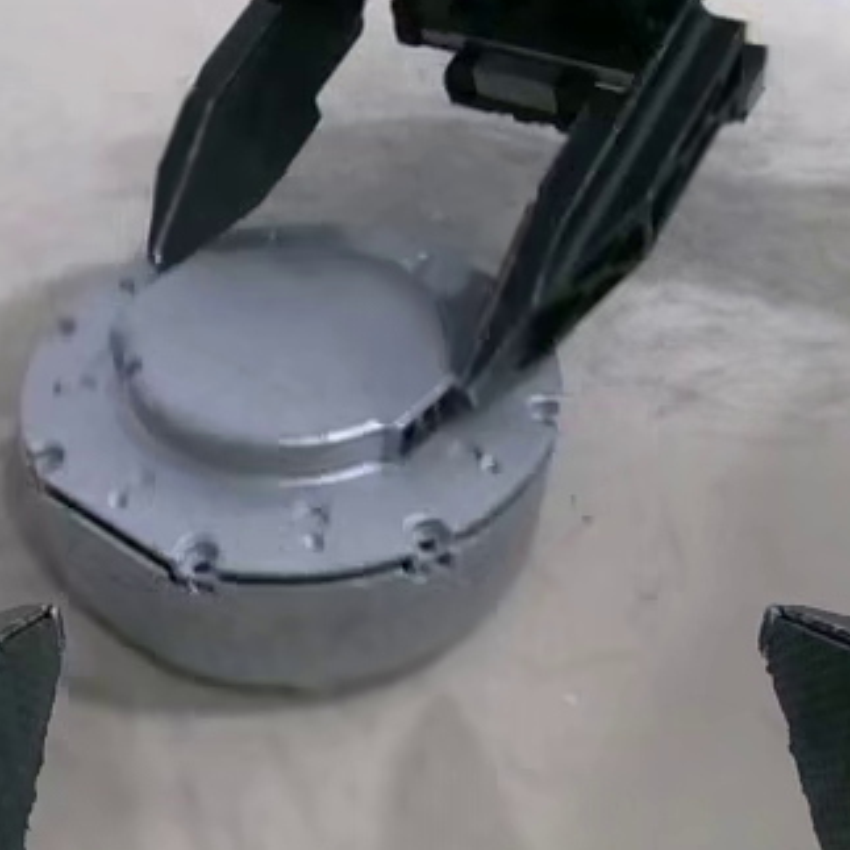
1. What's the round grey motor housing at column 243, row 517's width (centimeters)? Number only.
9
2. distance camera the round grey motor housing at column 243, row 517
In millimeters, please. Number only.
164
